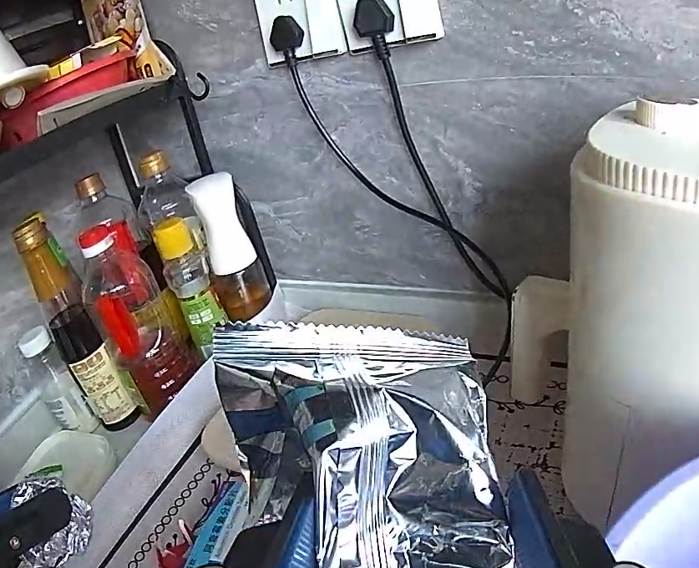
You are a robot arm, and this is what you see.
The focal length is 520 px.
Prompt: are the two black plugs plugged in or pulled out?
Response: plugged in

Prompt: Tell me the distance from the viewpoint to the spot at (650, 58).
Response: The spot at (650, 58) lies at roughly 12.3 in from the camera.

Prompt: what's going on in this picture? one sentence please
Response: a gripper is by a shiny silver packet on a kitchen counter, with sauce and oil bottles under a black rack on the left, two plugs in the wall and a big cream-coloured container with a handle on the right.

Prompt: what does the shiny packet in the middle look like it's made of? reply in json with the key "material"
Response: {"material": "metallic foil or foil-coated plastic"}

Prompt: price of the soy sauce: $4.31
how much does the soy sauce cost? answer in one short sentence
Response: the soy sauce costs $4.31.

